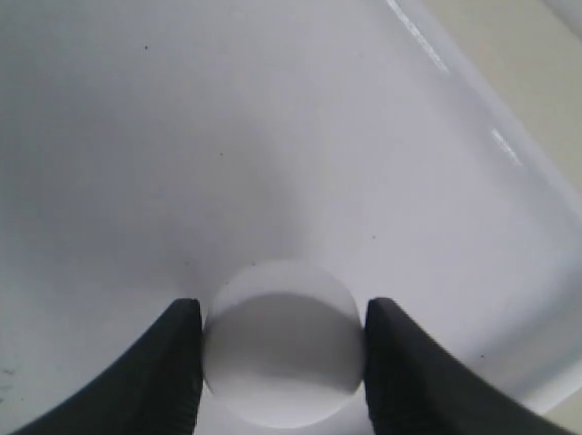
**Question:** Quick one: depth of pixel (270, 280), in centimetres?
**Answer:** 11.2 cm.

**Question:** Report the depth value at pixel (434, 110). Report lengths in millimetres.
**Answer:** 196 mm.

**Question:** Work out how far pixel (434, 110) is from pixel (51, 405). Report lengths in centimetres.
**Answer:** 16.3 cm.

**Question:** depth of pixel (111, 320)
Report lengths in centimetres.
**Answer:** 14.8 cm.

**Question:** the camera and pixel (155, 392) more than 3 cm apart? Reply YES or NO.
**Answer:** YES.

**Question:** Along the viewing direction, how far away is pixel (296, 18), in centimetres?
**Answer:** 20.5 cm.

